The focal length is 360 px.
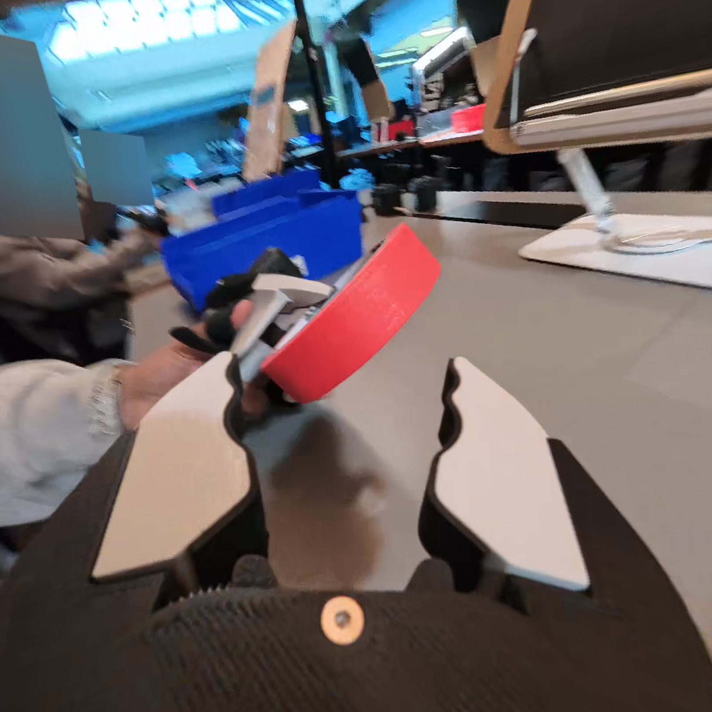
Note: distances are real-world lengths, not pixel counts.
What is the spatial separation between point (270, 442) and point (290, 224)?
0.341 meters

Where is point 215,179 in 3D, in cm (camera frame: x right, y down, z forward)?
(-197.2, -242.1, 499.2)

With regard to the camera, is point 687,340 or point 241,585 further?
point 687,340

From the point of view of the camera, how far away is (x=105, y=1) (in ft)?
15.034

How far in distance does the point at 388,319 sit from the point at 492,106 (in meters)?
0.418

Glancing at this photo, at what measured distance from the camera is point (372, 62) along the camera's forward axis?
242.1 centimetres

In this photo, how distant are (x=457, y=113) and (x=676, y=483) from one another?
2558 mm

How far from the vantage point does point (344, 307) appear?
134mm

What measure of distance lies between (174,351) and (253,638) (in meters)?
0.243

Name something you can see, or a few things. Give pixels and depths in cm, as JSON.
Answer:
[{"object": "blue bin", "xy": [260, 235], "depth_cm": 48.9}, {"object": "grey table", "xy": [608, 363], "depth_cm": 27.1}, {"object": "white monitor stand", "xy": [654, 254], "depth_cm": 39.0}]

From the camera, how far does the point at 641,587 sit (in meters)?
0.059

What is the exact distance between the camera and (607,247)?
427 millimetres

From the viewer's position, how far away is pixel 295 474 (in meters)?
0.244

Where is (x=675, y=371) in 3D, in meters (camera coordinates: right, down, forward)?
(0.216, 0.011, 0.250)

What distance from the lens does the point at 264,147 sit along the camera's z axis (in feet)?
4.219

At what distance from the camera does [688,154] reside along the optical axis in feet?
6.298

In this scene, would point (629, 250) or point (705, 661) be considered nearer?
point (705, 661)

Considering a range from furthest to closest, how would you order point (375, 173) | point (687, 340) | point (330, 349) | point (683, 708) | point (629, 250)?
1. point (375, 173)
2. point (629, 250)
3. point (687, 340)
4. point (330, 349)
5. point (683, 708)
